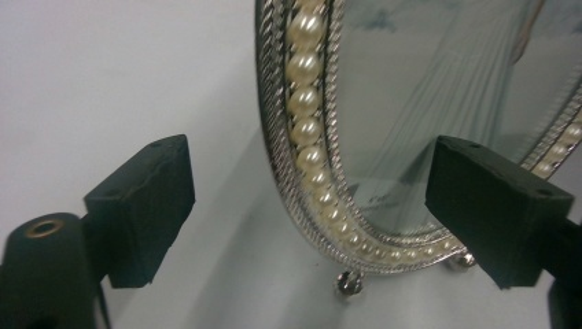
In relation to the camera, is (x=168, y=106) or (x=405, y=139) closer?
(x=405, y=139)

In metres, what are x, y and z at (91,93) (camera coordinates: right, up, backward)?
(-0.115, 0.041, -0.170)

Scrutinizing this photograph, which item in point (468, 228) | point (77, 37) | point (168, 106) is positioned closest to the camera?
point (468, 228)

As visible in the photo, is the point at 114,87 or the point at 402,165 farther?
the point at 114,87

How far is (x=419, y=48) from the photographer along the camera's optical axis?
8.8 centimetres

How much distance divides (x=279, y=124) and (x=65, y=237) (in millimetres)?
50

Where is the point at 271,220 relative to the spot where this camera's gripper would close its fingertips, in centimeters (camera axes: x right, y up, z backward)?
(-1.4, -3.0, -3.1)

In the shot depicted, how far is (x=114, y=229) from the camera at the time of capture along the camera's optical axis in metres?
0.066

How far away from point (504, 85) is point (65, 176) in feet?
0.590

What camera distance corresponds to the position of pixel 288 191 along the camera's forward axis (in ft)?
0.267

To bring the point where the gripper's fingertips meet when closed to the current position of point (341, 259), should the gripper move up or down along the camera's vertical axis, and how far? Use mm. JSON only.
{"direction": "down", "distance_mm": 34}

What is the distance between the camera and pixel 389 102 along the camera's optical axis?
0.083 m

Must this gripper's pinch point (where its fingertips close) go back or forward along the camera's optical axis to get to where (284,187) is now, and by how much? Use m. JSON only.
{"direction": "back", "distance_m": 0.027}

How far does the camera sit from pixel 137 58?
0.644ft

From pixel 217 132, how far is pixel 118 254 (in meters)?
0.107

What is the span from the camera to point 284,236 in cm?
13.4

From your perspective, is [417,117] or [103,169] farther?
[103,169]

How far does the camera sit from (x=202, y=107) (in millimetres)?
177

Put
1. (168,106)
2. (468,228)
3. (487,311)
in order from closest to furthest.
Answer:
1. (468,228)
2. (487,311)
3. (168,106)

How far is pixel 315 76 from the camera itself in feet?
0.210

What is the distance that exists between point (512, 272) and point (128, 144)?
163 millimetres

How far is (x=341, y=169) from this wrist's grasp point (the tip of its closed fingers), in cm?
3.1

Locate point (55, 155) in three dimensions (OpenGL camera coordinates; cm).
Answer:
(-11.2, 0.4, -14.1)

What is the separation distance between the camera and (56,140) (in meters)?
0.146

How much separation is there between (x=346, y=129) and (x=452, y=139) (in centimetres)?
3.7

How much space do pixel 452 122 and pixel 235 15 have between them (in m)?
0.220

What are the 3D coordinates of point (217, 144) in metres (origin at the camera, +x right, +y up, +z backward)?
(-0.040, 0.011, -0.161)
